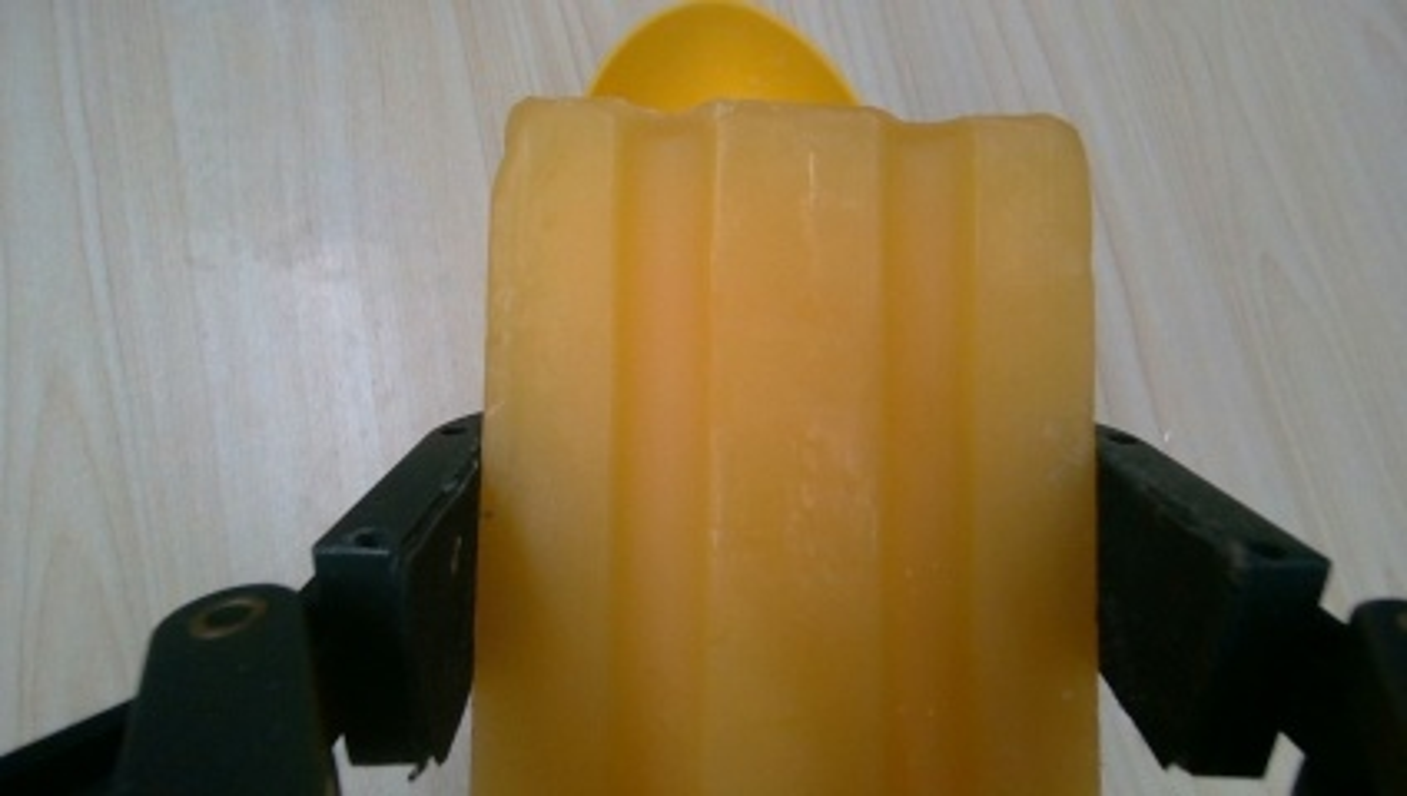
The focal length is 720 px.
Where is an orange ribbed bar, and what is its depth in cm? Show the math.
Location: (788, 529)
Edges: (486, 447), (1090, 447)
Apparent span = 1090 − 486 = 604 px
Real span ≈ 6.6 cm
Depth = focal length × real span / apparent span = 720 × 6.6 / 604 = 7.9 cm
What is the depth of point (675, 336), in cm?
7.8
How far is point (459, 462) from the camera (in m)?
0.081
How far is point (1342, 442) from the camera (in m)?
0.220
